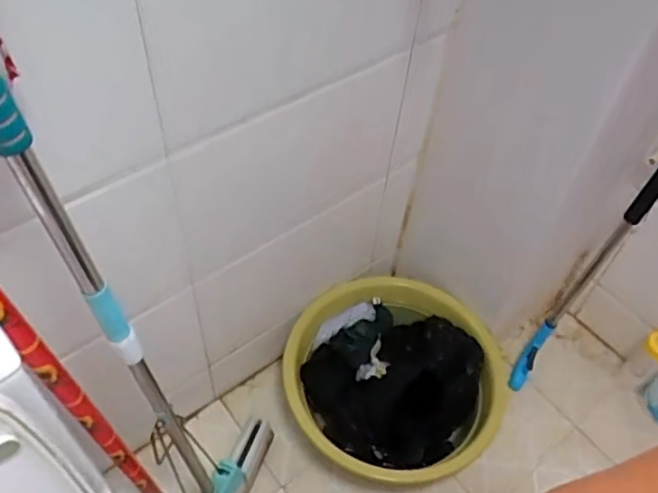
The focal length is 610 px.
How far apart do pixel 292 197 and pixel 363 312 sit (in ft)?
1.207

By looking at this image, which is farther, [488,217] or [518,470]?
[488,217]

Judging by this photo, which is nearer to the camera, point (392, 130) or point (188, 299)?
point (188, 299)

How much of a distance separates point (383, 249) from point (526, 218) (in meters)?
0.386

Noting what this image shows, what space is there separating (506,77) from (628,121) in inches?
12.19

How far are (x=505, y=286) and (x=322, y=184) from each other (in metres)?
0.705

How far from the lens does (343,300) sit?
1530mm

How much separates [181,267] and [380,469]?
54.6 centimetres

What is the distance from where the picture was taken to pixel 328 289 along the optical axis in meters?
1.480

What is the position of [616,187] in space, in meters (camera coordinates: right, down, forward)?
(0.707, -0.146, 1.494)

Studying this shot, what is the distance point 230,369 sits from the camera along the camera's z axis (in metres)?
1.445

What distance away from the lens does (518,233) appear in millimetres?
1648

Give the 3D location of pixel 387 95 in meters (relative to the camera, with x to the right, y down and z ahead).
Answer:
(0.118, -0.307, 1.221)

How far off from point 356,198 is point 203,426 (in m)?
0.633

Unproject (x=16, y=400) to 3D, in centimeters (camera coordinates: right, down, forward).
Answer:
(-29.2, 14.4, 57.6)

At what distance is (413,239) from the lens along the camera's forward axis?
64.43 inches

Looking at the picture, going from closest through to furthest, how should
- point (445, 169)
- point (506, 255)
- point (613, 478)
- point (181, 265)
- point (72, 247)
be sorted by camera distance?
point (613, 478)
point (72, 247)
point (181, 265)
point (445, 169)
point (506, 255)

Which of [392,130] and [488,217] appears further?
[488,217]

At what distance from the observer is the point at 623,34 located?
3.779 ft

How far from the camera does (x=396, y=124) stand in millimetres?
1306

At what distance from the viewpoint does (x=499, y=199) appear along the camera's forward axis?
156.3 cm

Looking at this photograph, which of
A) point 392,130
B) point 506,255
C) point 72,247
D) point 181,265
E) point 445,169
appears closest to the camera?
point 72,247

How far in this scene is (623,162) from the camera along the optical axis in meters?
1.454
